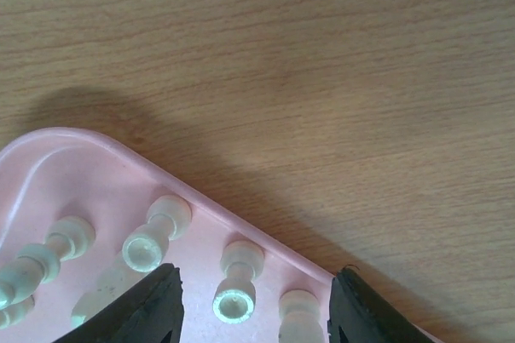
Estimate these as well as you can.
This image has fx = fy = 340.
Q1. Find the left/right offset of the pink tray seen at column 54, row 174 relative to the tips of the gripper. Use a full sentence.
A1. The side offset from the fingertips to the pink tray works out to 80 mm to the left.

Q2. Tool tip moves 30 mm along its heading. Still short of the pink tray afterwards? Return a boolean.
A2. true

